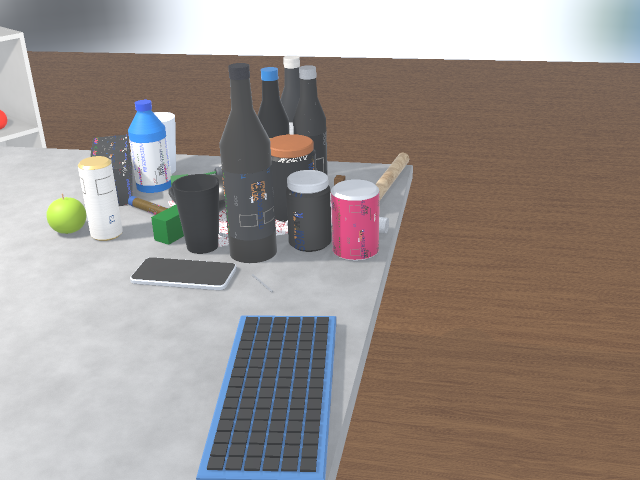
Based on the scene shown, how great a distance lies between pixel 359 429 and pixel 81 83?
4.048m

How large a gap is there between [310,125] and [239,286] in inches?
14.53

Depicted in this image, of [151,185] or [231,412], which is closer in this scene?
[231,412]

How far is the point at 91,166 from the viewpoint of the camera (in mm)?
1222

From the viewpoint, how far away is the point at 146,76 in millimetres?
5467

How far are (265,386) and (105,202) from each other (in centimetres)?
51.2

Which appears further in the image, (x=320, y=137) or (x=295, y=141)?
(x=320, y=137)

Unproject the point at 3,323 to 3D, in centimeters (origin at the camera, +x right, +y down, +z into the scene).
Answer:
(-43.9, 11.6, 106.5)

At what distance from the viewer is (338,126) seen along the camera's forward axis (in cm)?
435.7

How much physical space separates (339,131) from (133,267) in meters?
3.174

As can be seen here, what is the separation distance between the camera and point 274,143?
1.291m

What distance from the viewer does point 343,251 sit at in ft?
3.897

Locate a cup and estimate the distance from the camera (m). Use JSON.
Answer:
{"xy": [198, 211], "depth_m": 1.188}

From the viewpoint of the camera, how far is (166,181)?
1465mm

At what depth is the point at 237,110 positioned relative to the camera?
111.0 centimetres

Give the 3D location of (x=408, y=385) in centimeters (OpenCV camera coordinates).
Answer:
(25.9, 42.6, 224.8)

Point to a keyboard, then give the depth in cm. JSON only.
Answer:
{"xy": [273, 402], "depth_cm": 87.3}

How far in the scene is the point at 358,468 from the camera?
1.954 metres

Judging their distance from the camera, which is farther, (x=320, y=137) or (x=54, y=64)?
(x=54, y=64)
